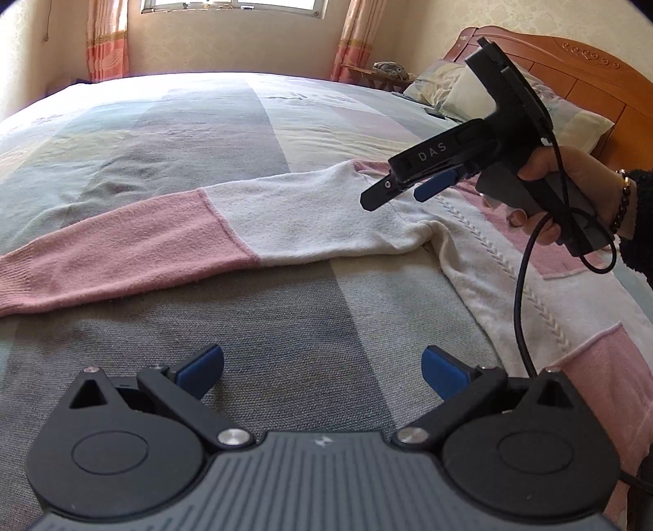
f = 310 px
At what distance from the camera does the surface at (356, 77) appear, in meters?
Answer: Approximately 1.903m.
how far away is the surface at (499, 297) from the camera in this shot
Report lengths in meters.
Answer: I'd say 0.241m.
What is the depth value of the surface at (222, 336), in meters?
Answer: Maybe 0.167m.
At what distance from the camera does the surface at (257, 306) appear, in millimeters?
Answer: Roughly 187mm.
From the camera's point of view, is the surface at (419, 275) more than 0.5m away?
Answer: no
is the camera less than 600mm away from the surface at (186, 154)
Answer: yes
